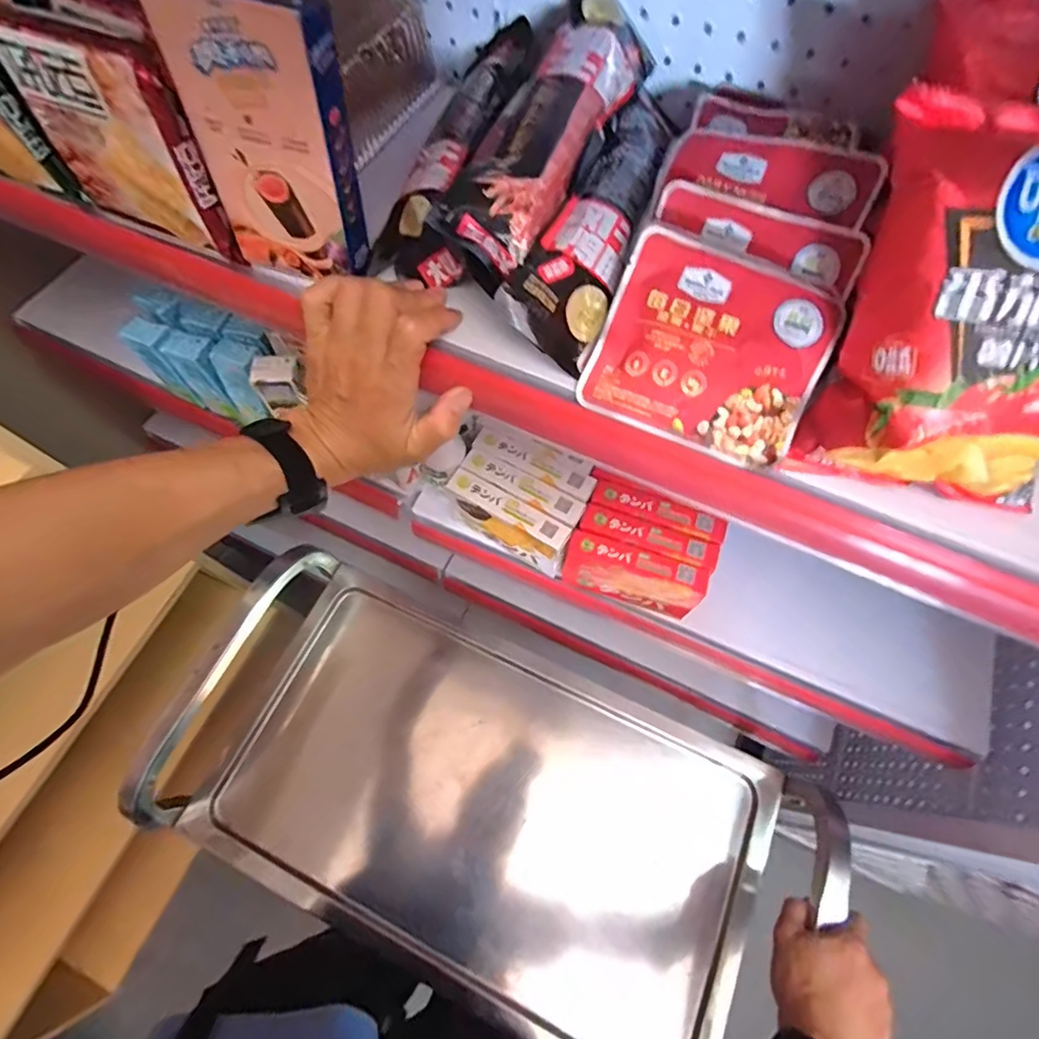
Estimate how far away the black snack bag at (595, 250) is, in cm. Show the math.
Edge pixels: (672, 128), (530, 342)
Physical size ~ 18.2 cm
Apparent size = sqrt((672 - 530)**2 + (342 - 128)**2) = 257 px
Focal length ~ 530 px
Distance from the camera = focal length * physical size / apparent size = 530 * 18.2 / 257 = 37.5 cm
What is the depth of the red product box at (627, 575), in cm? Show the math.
Edge pixels: (566, 554), (703, 599)
Physical size ~ 15.9 cm
Apparent size = sqrt((703 - 566)**2 + (599 - 554)**2) = 144 px
Distance from the camera = focal length * physical size / apparent size = 530 * 15.9 / 144 = 58.5 cm
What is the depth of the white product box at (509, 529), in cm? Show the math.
Edge pixels: (446, 487), (563, 554)
Physical size ~ 15.6 cm
Apparent size = sqrt((563 - 446)**2 + (554 - 487)**2) = 135 px
Distance from the camera = focal length * physical size / apparent size = 530 * 15.6 / 135 = 61.2 cm
